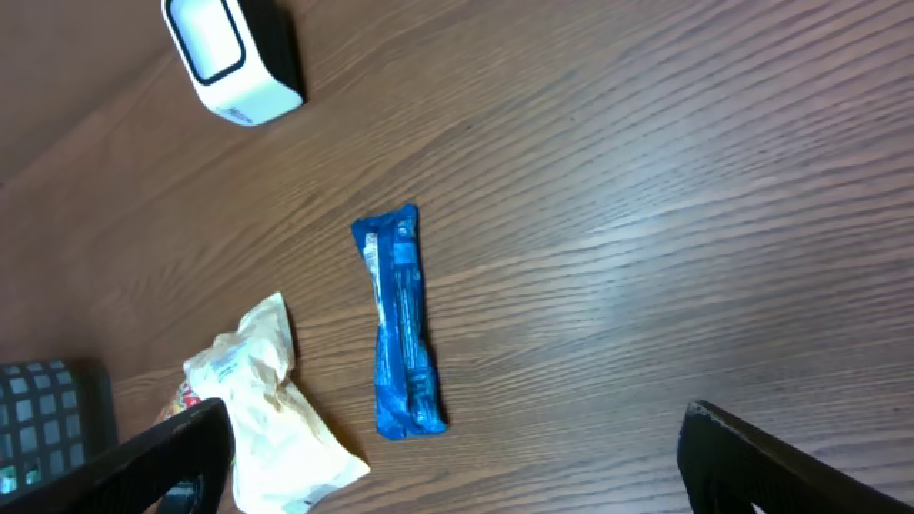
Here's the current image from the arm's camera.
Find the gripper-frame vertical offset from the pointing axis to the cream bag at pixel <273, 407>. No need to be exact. down 0.24 meters
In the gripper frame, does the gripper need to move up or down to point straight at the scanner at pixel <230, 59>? up
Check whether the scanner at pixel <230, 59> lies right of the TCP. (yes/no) no
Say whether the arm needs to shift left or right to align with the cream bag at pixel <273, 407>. left
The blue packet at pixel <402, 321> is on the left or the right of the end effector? left
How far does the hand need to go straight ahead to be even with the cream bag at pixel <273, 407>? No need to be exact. 0.27 meters
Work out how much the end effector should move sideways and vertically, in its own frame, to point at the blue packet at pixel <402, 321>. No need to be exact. left 0.05 meters, down 0.15 meters
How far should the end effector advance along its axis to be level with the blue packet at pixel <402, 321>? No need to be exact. 0.27 meters
